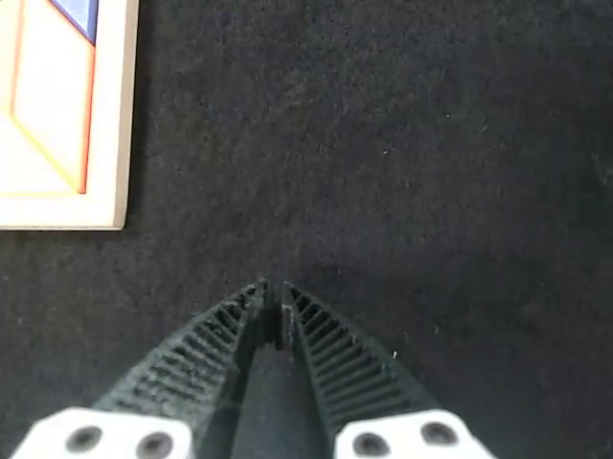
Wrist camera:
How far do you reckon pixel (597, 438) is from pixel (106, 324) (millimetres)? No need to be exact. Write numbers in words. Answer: one hundred seventy millimetres
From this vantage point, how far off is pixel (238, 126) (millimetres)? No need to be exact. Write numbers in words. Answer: one hundred fifty-seven millimetres
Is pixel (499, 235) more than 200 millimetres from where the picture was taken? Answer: no
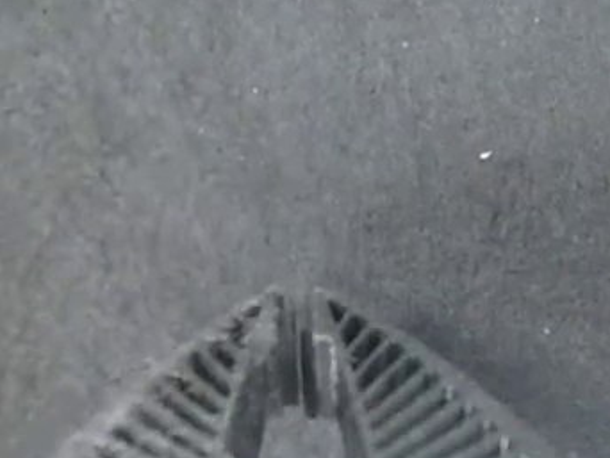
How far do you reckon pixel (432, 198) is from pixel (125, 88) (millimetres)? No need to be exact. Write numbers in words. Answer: fifty-seven millimetres
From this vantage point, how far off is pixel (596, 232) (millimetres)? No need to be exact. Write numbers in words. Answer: one hundred thirty-four millimetres
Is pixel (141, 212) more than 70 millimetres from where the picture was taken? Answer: yes
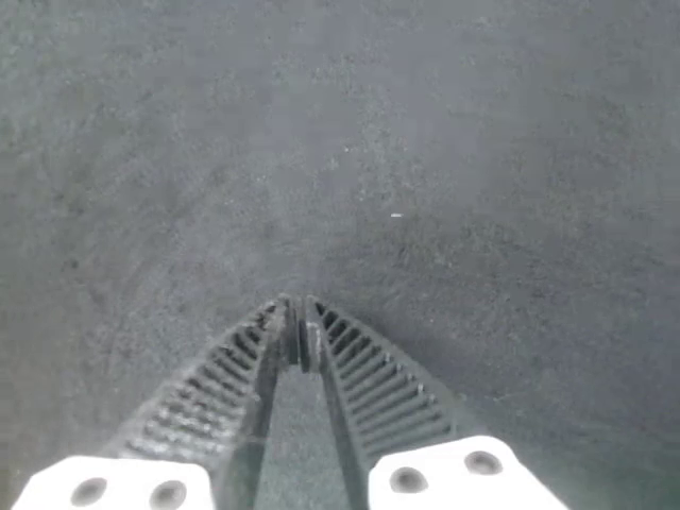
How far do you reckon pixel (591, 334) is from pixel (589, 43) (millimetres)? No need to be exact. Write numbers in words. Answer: eighty-one millimetres
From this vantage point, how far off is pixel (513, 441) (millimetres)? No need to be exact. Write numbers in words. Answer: one hundred thirty-five millimetres
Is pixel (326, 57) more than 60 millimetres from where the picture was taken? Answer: yes
